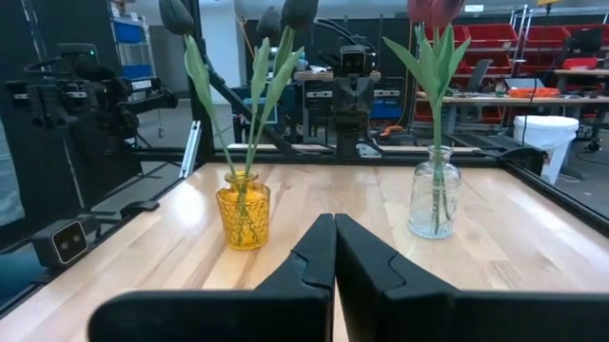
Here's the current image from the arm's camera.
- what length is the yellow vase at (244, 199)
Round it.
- It's about 11 centimetres long.
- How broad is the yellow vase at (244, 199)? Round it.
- Approximately 6 centimetres.
